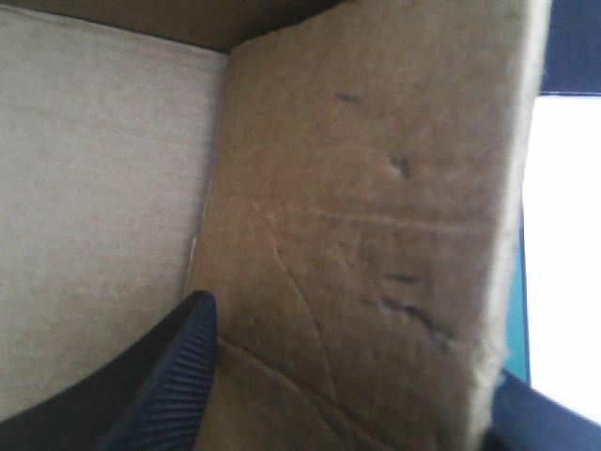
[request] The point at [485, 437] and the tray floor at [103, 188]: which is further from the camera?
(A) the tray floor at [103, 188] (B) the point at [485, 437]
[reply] A
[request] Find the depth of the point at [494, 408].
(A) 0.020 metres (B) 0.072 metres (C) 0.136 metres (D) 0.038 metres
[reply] B
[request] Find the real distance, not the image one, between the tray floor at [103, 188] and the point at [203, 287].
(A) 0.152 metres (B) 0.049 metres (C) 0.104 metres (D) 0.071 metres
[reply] B
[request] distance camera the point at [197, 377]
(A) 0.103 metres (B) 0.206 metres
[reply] A
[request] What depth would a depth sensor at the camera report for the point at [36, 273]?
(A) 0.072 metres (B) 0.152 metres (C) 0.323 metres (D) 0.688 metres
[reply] B
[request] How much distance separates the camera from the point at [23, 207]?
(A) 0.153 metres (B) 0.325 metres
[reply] A
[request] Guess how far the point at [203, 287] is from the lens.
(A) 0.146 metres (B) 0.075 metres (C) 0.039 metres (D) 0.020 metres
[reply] A
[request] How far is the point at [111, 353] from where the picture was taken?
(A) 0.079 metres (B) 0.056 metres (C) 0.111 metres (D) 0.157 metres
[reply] D
